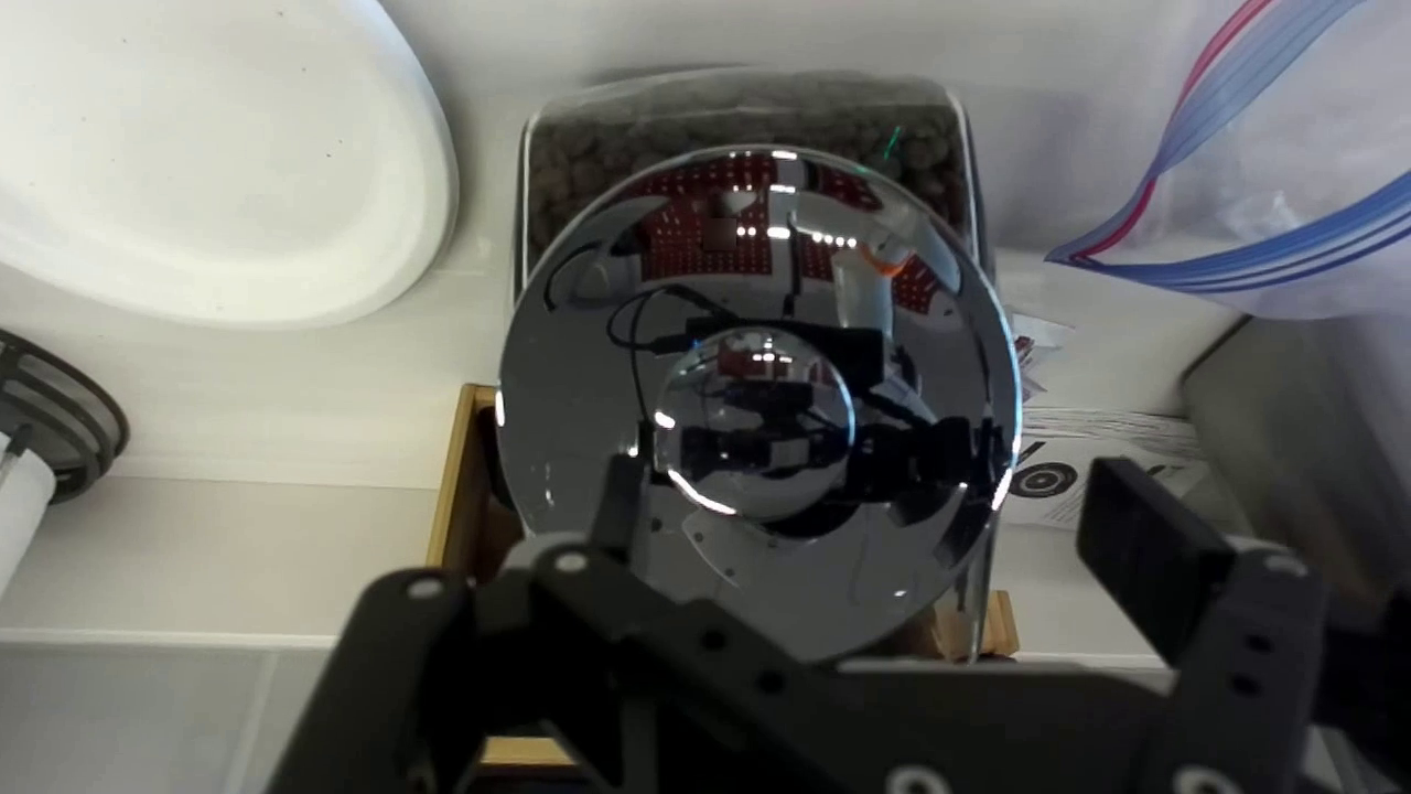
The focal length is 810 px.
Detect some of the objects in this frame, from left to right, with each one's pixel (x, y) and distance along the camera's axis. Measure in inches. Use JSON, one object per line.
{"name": "white paper roll", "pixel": [28, 486], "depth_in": 16.5}
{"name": "white plate", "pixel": [244, 163], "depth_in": 12.6}
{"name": "wooden box", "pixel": [473, 533], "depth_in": 17.6}
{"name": "shiny metal lid", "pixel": [815, 376], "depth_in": 7.7}
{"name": "clear plastic container", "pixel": [913, 132], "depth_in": 9.3}
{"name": "clear ziplock bag", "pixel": [1277, 182], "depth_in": 12.8}

